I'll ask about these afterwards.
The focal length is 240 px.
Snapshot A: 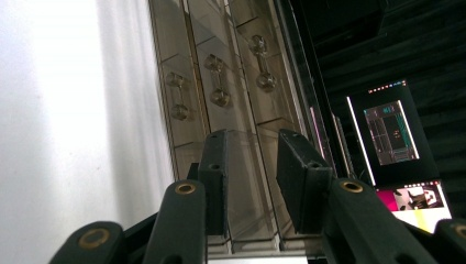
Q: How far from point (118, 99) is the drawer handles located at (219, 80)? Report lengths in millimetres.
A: 67
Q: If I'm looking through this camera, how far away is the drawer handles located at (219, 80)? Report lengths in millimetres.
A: 166
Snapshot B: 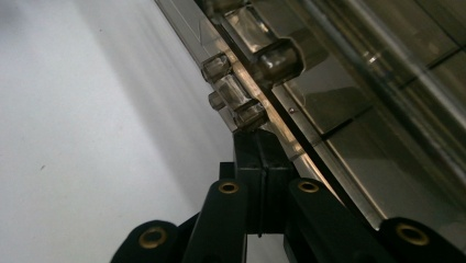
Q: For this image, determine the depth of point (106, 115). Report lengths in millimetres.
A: 146
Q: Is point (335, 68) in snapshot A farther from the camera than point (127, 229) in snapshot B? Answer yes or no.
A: yes
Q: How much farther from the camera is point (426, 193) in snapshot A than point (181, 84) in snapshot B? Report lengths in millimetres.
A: 1182
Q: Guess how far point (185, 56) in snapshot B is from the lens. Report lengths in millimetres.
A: 160
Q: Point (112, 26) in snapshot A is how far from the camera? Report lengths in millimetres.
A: 159
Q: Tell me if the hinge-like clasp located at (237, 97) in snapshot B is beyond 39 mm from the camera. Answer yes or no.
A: yes
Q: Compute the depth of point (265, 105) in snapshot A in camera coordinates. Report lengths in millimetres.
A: 151
